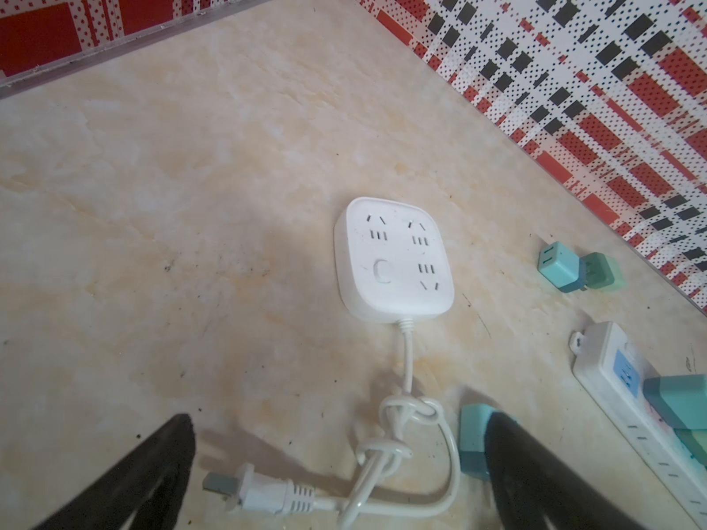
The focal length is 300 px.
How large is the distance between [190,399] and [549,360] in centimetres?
33.5

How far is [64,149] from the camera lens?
192mm

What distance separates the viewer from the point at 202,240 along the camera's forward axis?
0.21 meters

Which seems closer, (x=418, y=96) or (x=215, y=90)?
(x=215, y=90)

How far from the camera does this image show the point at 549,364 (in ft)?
1.05

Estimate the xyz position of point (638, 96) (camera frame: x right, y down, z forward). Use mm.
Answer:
(406, -227, 444)

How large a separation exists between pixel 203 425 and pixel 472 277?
27.1 cm

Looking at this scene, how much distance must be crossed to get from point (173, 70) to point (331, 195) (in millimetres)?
175

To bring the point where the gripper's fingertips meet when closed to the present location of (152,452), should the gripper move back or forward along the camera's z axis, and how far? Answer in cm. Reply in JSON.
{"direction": "back", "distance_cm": 2.1}

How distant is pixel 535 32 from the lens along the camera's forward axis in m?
0.44

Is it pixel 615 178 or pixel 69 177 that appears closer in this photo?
pixel 69 177

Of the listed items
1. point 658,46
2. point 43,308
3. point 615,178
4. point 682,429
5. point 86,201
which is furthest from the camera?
point 615,178

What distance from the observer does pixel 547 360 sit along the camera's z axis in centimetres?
32.1

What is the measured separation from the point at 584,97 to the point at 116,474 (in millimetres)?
641

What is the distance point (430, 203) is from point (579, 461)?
10.53 inches

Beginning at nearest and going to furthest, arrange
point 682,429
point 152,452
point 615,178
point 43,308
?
point 152,452, point 43,308, point 682,429, point 615,178

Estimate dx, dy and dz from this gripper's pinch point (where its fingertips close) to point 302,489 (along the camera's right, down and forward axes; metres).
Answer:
(-0.023, 0.065, 0.069)

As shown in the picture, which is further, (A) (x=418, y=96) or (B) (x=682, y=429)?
(A) (x=418, y=96)

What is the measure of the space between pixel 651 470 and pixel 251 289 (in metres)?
0.43

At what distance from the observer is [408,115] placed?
1.288 ft

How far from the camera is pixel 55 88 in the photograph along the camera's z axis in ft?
0.67

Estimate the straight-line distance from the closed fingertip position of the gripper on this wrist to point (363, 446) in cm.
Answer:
10.9

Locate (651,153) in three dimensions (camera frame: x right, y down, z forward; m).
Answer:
(0.463, -0.162, 0.485)

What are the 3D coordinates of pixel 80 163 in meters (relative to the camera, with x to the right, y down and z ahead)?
(-0.186, -0.065, 0.193)

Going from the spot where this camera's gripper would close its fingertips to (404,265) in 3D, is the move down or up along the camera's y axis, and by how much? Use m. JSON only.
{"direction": "up", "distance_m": 0.050}

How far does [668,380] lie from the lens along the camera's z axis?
310 mm

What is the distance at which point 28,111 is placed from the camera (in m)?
0.19
